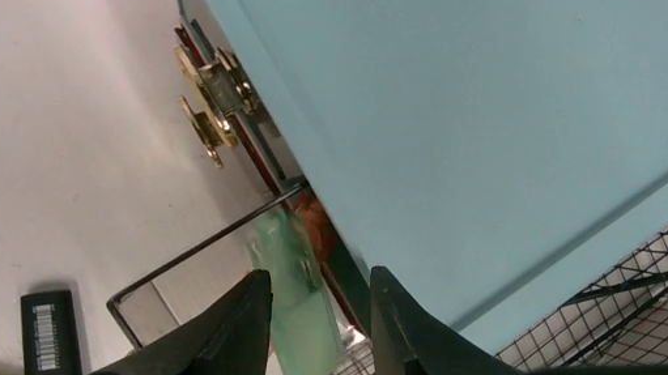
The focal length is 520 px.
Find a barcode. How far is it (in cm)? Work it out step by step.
Position in the image: (43, 320)
Edges: (42, 304), (48, 370)
Span in the image = sqrt((48 - 42)^2 + (370 - 304)^2) = 66 px
True span ≈ 3.3 cm
Depth = focal length * true span / span in the image = 520 * 3.3 / 66 = 26.0 cm
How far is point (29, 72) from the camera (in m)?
0.266
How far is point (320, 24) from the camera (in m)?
0.155
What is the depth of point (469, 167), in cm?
16.8
